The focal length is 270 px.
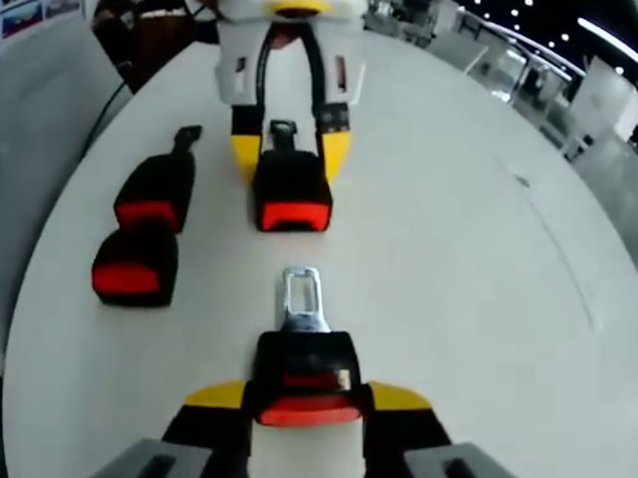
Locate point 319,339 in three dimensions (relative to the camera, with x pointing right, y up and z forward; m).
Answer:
(0.001, -0.046, 0.120)

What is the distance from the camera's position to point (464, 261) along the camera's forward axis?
20.4cm

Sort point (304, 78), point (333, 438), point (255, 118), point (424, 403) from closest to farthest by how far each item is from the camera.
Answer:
point (424, 403), point (333, 438), point (255, 118), point (304, 78)

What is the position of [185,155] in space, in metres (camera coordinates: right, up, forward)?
(-0.103, 0.068, 0.189)

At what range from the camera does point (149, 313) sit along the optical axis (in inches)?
5.26

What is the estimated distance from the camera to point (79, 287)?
0.427 feet

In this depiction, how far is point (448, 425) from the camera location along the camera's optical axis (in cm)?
12.1

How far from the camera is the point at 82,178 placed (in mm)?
193

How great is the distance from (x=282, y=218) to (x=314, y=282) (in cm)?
4.6

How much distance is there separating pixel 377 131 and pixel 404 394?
0.30 m

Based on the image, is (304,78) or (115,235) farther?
(304,78)

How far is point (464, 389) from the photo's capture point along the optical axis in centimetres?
13.7

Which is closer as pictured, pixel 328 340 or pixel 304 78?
pixel 328 340

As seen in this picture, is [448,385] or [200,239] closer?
[448,385]

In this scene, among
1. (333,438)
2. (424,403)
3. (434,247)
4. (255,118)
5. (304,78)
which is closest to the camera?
(424,403)

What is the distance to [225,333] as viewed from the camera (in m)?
0.14

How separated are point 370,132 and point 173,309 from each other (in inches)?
11.01

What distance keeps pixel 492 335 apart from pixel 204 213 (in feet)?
0.76

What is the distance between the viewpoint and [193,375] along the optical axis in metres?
0.12

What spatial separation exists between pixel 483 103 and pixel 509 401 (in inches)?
31.34

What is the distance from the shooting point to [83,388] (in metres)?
0.09

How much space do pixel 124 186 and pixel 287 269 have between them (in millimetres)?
128

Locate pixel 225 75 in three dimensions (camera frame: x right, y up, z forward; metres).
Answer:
(-0.056, 0.105, 0.144)
